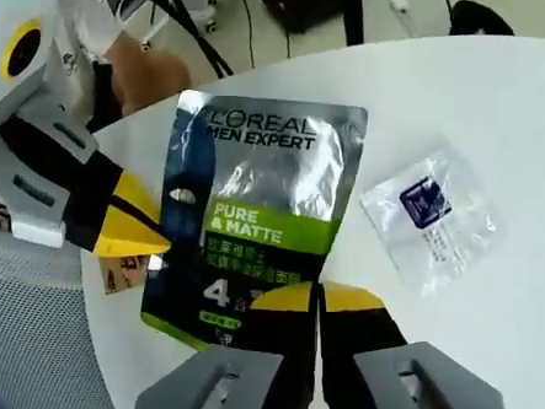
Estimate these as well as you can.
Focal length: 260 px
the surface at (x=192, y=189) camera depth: 0.153 m.
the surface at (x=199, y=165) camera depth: 0.154 m.
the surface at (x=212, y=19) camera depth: 1.216 m.
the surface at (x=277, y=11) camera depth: 1.068 m.
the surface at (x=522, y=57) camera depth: 0.106 m.
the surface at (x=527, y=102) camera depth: 0.103 m.
